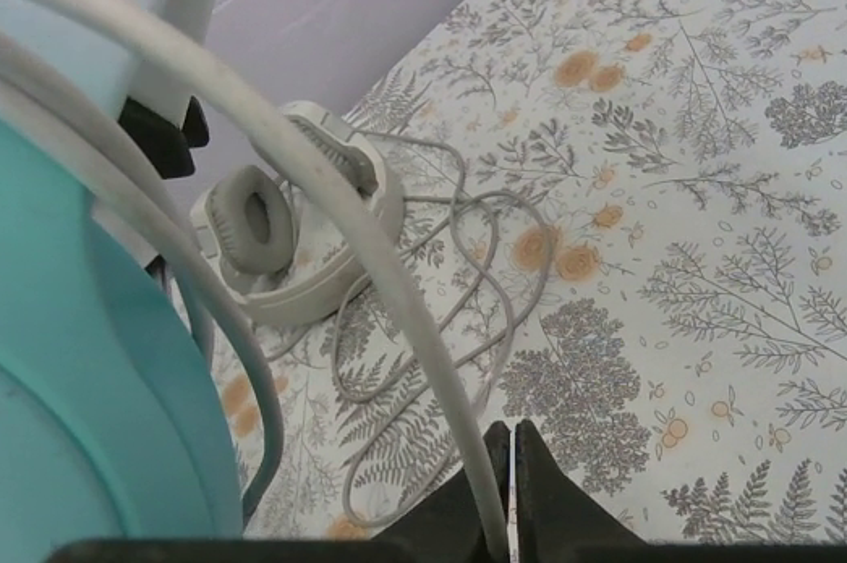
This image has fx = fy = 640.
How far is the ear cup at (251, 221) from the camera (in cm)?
55.5
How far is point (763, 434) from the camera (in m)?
0.312
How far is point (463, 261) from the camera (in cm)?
48.7
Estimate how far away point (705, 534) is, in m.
0.304
